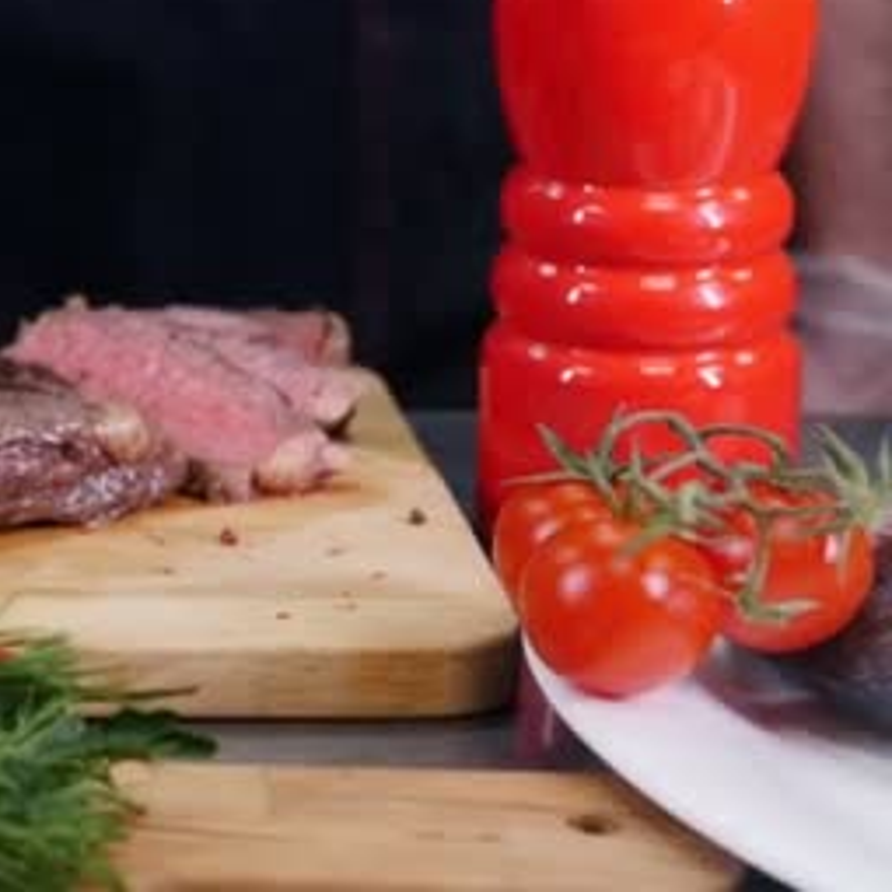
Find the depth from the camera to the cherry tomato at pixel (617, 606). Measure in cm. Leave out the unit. 103.6
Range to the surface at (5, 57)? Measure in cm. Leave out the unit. 142.4
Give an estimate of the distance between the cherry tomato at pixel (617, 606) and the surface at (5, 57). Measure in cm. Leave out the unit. 42.6
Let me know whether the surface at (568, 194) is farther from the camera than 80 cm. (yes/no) Yes
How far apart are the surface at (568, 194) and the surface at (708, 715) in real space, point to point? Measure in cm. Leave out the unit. 16.3
